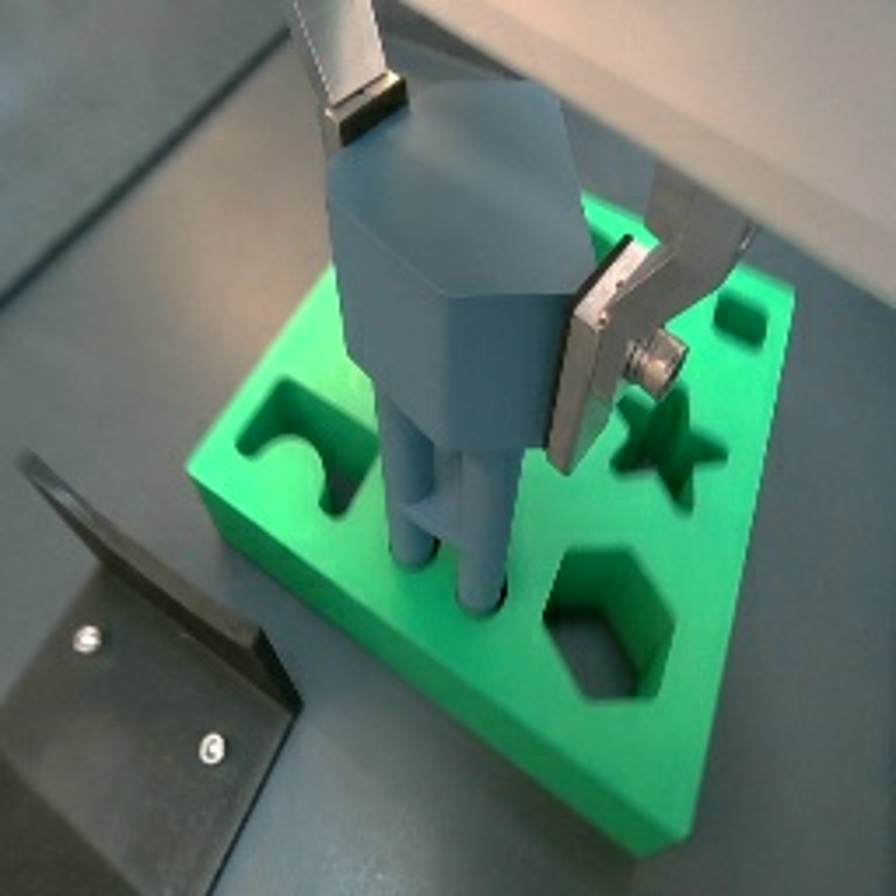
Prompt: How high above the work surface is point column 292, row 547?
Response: It's 50 mm up.

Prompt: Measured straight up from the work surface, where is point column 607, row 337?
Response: Its height is 172 mm.

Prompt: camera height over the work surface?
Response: The camera is at 255 mm.

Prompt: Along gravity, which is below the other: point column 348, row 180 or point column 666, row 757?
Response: It's point column 666, row 757.

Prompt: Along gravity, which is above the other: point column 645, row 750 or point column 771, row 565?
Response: It's point column 645, row 750.

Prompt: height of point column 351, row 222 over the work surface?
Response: It's 169 mm up.

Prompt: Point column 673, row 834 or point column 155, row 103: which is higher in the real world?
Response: Point column 673, row 834 is higher.

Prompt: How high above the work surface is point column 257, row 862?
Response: It's 0 mm up.

